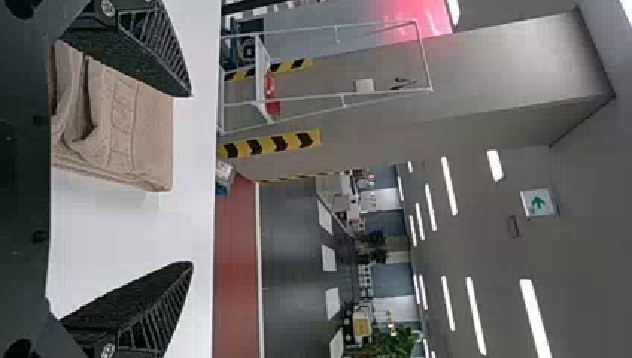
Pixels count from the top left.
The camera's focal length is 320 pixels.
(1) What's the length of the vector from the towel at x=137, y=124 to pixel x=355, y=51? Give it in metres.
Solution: Just about 2.325 metres.
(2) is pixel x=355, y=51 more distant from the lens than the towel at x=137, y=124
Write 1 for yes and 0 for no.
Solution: 1
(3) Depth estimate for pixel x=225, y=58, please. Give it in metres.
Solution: About 2.708 metres from the camera.
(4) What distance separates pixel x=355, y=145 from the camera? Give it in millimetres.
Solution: Roughly 2490 millimetres.
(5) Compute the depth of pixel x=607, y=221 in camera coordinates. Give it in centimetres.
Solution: About 223.6 centimetres from the camera.
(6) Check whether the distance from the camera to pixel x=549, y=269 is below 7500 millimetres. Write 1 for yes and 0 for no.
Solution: 1
